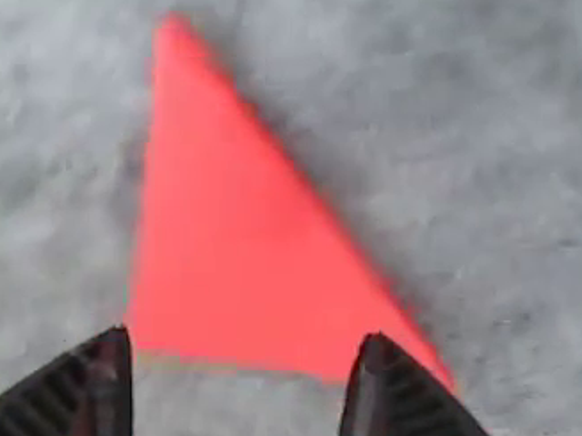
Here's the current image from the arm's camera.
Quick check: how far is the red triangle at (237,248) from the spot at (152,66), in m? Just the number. 0.041
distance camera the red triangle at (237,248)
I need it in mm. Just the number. 164
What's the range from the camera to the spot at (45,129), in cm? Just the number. 14.9
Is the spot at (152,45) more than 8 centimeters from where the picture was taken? Yes.
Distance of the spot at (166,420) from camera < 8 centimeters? No.
